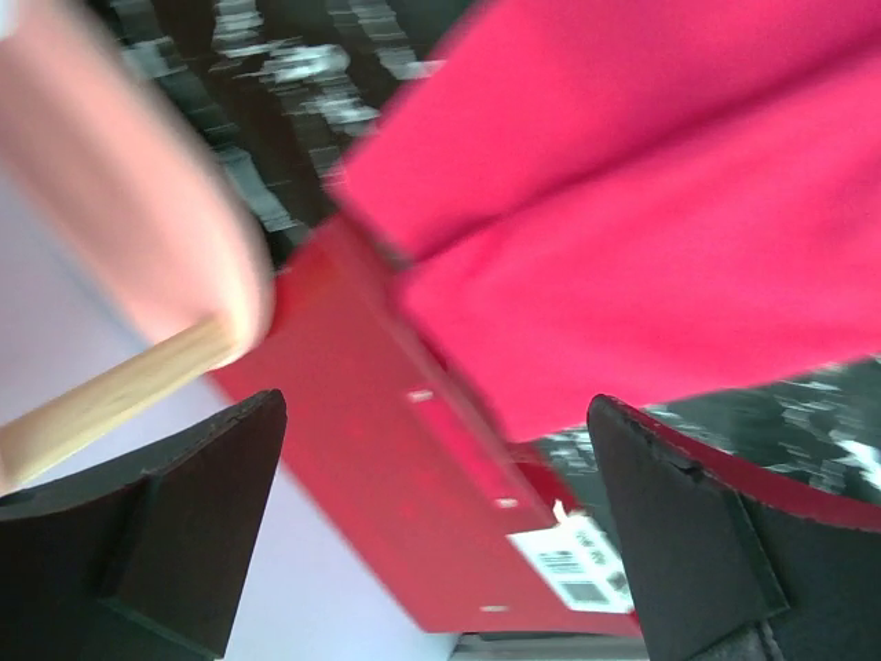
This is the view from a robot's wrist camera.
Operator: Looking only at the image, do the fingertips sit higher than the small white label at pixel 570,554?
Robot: yes
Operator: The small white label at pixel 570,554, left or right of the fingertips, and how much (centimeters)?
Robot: 7.9cm right
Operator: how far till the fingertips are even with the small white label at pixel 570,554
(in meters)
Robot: 0.028m
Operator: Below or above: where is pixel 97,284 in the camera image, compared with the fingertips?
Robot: above
